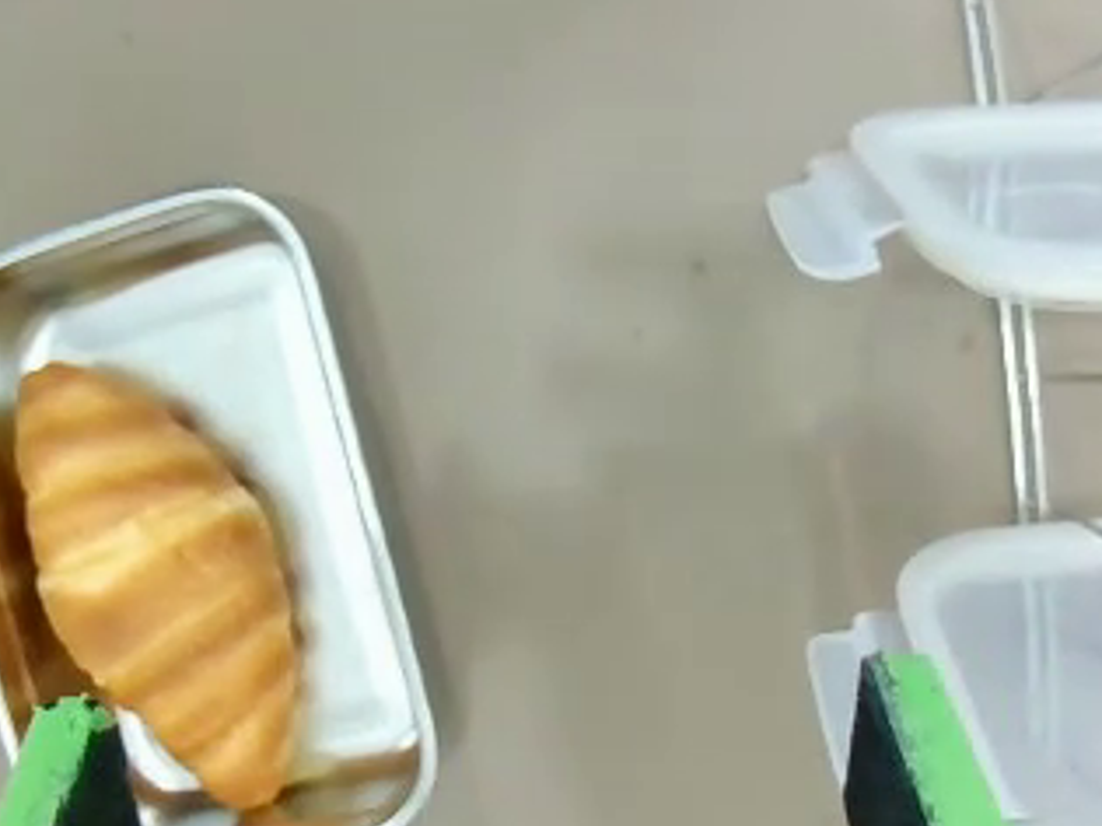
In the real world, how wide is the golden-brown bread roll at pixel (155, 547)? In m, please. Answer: About 0.071 meters, judging by the image.
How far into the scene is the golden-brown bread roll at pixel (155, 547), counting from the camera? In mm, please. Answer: About 347 millimeters.
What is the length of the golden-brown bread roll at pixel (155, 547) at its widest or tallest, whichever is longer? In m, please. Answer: That's around 0.121 meters.
